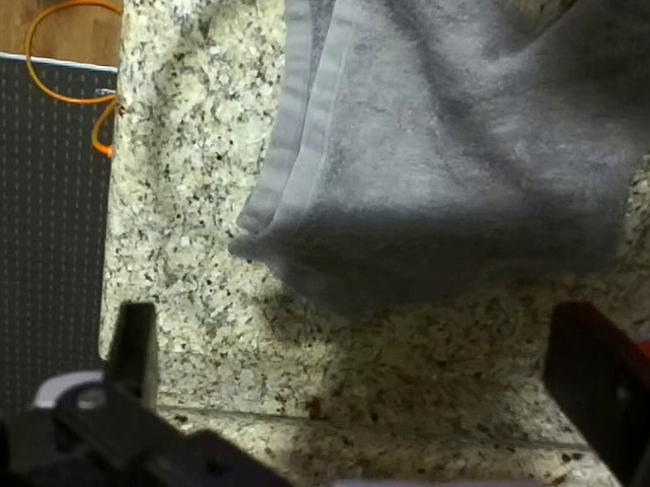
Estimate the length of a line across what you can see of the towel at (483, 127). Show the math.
True span: about 29.7 cm
Edge pixels: (281, 89), (643, 157)
Span in pixels = sqrt((643 - 281)^2 + (157 - 89)^2) = 368 px
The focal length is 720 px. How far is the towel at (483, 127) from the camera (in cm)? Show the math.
Distance = focal length * true span / span in pixels = 720 * 29.7 / 368 = 58.1 cm
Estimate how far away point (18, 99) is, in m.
1.390
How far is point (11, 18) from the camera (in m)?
1.326
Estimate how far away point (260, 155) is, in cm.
57.6
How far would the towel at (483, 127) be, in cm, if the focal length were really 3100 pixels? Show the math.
Distance = focal length * true span / span in pixels = 3100 * 29.7 / 368 = 250.2 cm
